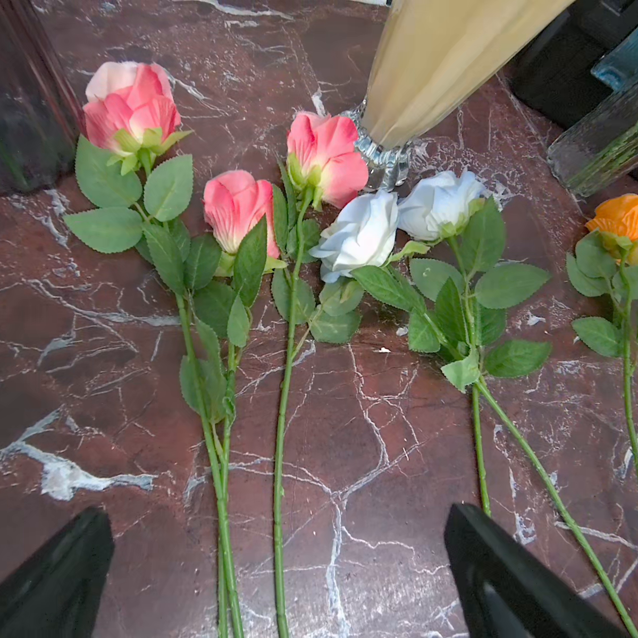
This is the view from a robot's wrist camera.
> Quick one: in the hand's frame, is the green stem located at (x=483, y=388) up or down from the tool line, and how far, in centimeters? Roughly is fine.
Down by 10 cm.
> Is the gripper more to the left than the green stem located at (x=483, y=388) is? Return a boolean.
True
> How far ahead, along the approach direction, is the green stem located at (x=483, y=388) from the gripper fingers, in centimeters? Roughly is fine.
Roughly 19 cm.
